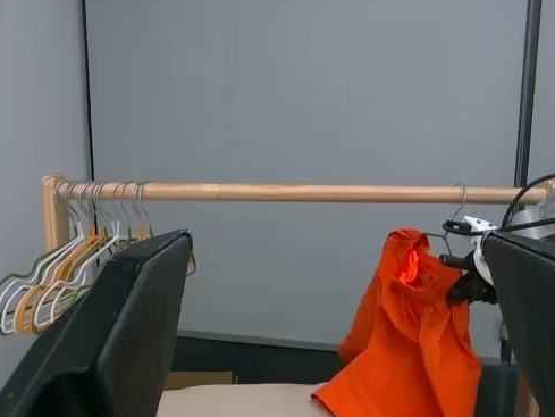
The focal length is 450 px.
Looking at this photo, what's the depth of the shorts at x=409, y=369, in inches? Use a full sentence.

The depth of the shorts at x=409, y=369 is 23.9 inches.

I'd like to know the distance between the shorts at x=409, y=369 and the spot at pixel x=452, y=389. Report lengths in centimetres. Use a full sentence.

Taking depth into account, the shorts at x=409, y=369 and the spot at pixel x=452, y=389 are 6.7 centimetres apart.

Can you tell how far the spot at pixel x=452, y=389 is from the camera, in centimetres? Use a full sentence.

The z-distance from the camera to the spot at pixel x=452, y=389 is 55.6 centimetres.

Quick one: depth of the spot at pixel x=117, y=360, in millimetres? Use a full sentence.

The estimated depth of the spot at pixel x=117, y=360 from the camera is 66 millimetres.

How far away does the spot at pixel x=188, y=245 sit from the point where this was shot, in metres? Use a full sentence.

Looking through the camera, the spot at pixel x=188, y=245 is about 0.105 metres away.

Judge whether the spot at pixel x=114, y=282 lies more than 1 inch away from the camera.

Yes.

